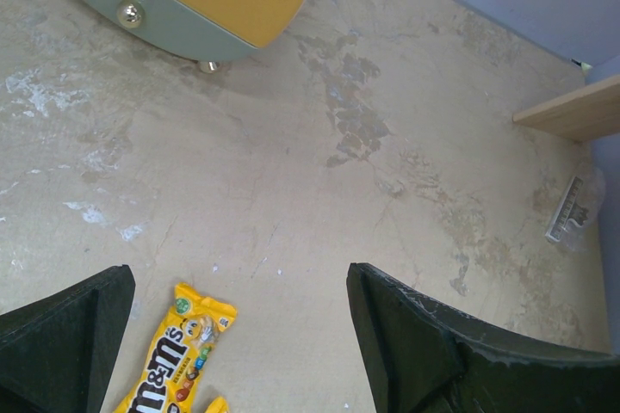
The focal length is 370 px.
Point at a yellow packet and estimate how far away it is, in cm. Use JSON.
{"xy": [200, 317], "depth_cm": 33.2}
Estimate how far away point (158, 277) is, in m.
0.346
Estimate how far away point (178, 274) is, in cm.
35.3
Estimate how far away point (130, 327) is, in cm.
33.0
